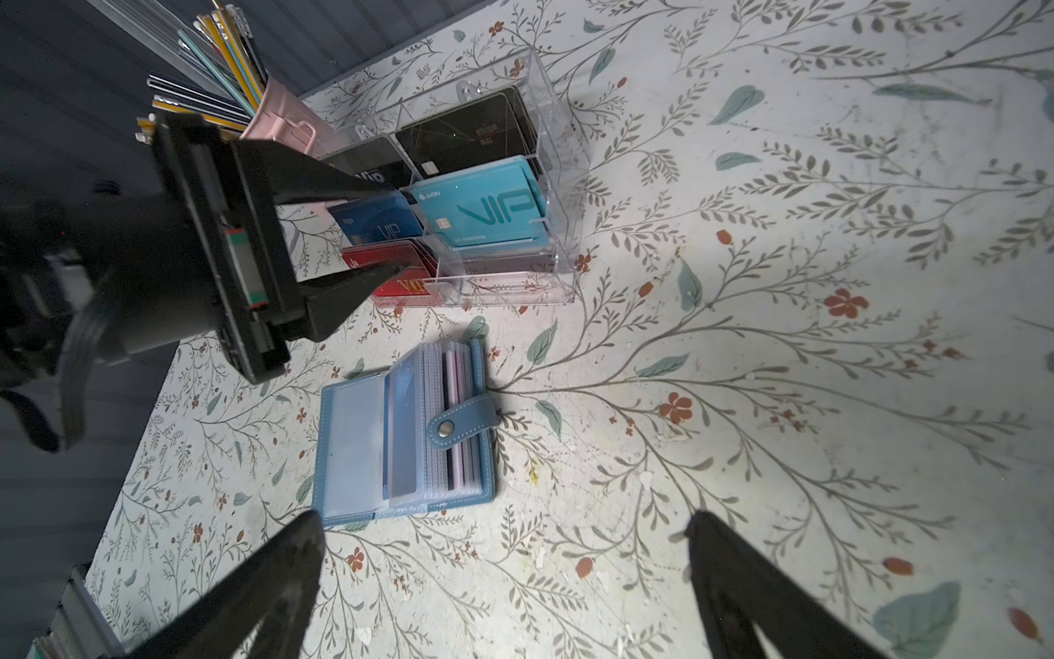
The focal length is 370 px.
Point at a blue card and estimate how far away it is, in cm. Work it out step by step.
Location: (481, 204)
Opposite edges: (470, 168), (490, 244)
Apparent span = sqrt((490 - 470)**2 + (244 - 168)**2) = 79 px
Real span ~ 5.1 cm
Depth = focal length * real span / apparent span = 370 * 5.1 / 79 = 23.9 cm
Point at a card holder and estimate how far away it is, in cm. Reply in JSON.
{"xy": [393, 433], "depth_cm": 26.6}
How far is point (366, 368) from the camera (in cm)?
33.5
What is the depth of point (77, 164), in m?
0.511
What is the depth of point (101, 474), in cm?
53.8
